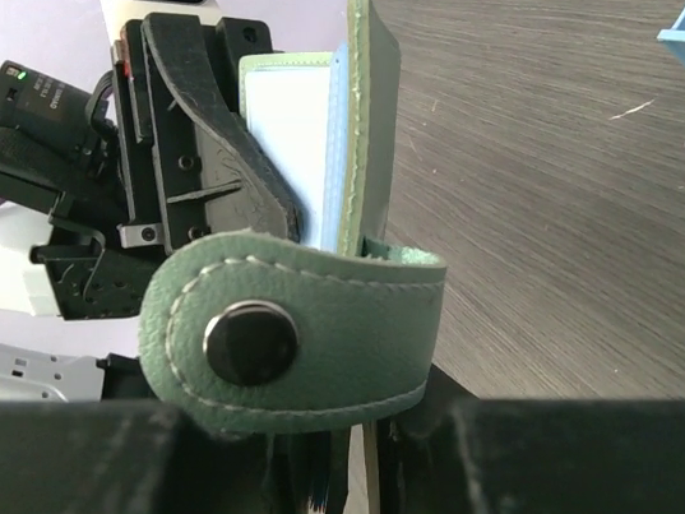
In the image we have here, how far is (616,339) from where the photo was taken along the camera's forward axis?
27.1cm

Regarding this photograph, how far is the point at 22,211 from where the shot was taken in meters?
0.340

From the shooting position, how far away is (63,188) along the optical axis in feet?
0.968

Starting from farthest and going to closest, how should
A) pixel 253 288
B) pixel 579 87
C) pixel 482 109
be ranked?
pixel 482 109
pixel 579 87
pixel 253 288

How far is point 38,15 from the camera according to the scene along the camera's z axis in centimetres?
60.2

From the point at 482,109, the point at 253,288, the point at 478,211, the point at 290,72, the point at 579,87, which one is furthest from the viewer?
the point at 482,109

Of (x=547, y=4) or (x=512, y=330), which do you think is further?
(x=547, y=4)

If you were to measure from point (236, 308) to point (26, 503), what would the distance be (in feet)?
0.097

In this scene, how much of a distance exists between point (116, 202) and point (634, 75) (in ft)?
1.001

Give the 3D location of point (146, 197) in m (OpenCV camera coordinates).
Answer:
(-0.084, -0.026, 0.237)

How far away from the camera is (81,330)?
787mm

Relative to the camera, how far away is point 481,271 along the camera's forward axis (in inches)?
14.17

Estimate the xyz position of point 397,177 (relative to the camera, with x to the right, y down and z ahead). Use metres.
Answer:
(0.047, -0.068, 0.473)

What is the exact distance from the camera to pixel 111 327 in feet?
2.633

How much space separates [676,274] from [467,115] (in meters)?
0.213

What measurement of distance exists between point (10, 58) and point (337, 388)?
2.291ft

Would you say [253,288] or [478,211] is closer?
[253,288]

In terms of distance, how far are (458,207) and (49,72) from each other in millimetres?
510

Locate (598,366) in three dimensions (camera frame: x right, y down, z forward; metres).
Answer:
(0.129, 0.055, 0.275)

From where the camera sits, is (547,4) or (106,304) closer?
(106,304)

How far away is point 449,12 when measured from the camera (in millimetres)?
493

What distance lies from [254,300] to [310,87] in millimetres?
127

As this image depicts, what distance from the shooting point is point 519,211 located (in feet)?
1.147
